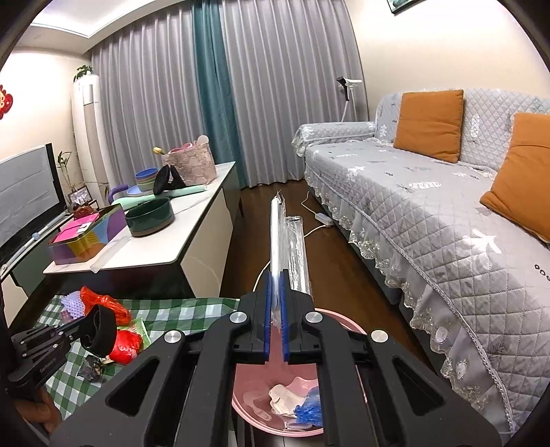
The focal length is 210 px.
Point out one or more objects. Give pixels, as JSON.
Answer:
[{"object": "long clear plastic package", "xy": [290, 237]}, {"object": "strap", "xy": [100, 330]}, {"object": "pink bin", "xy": [340, 317]}]

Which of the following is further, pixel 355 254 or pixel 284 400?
pixel 355 254

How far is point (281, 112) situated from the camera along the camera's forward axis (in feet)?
6.26

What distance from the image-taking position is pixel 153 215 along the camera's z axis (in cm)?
47.4

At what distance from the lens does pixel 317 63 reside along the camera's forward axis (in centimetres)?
168.4

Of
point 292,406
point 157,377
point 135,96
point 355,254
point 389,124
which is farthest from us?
point 135,96

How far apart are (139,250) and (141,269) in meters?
0.07

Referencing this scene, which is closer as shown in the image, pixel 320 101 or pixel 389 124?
pixel 389 124

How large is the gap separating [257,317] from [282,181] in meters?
2.21

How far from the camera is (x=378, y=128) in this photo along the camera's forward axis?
1.47 metres

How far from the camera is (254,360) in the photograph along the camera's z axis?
2.58 inches

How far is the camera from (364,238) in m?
0.71

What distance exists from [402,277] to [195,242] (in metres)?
0.55

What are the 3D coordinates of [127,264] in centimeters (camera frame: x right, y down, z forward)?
(-31.0, 8.1, 36.2)

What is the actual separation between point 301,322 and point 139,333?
1.309 feet

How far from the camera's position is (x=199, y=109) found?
70.79 inches

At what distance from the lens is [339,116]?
6.396ft

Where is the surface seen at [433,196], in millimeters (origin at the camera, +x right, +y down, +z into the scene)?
(403, -75, 421)
